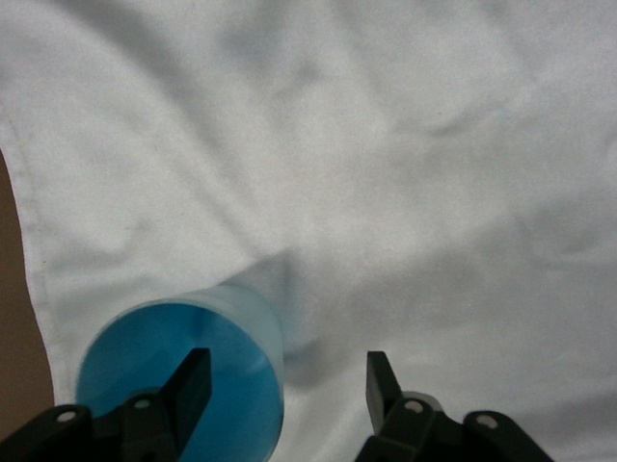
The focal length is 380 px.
What 3D move, in the hand's own frame, puts the fingertips on the white satin cloth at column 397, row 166 (inches)? Reply in plain English.
=> Looks like 2.3 in to the right, 3.8 in up and 2.0 in forward.
